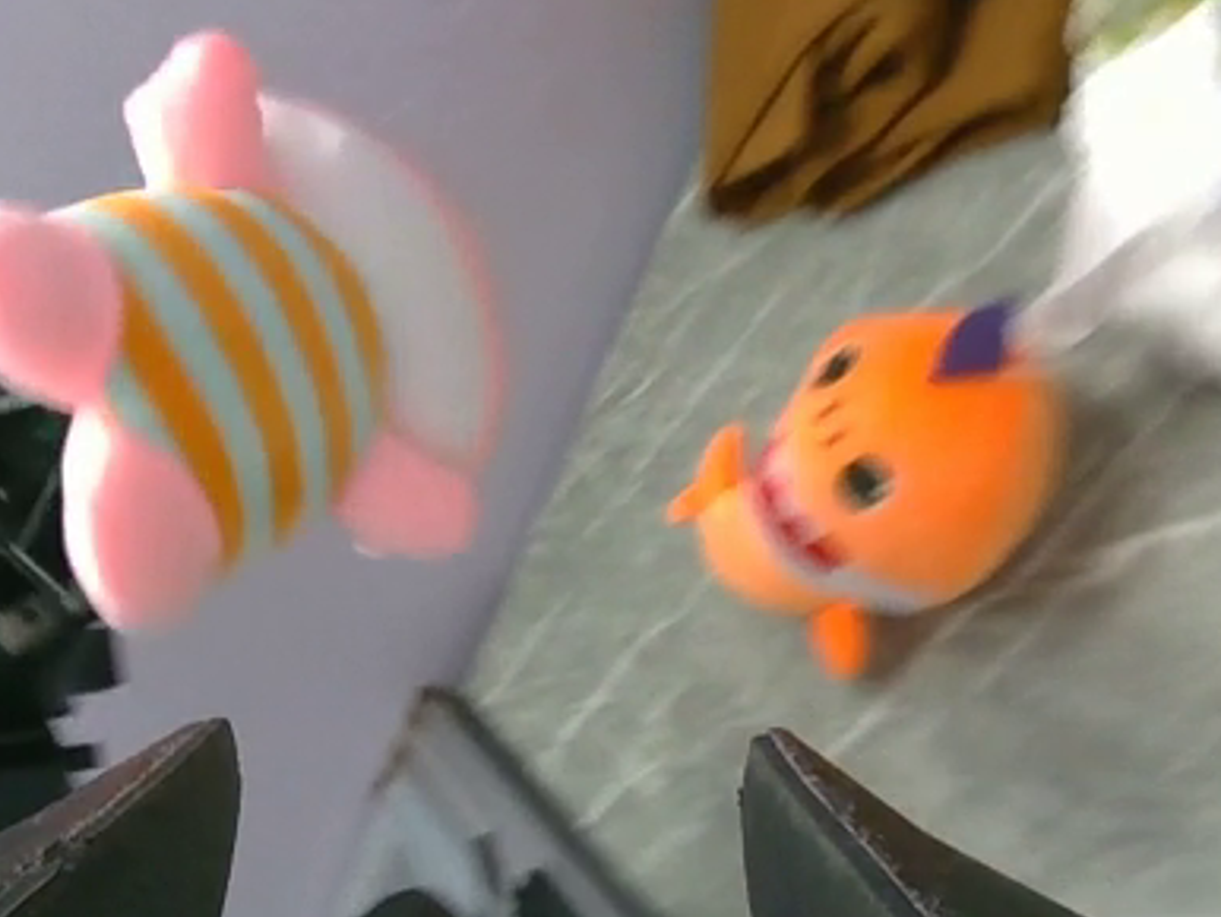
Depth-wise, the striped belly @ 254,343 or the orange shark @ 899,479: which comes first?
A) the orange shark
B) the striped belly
B)
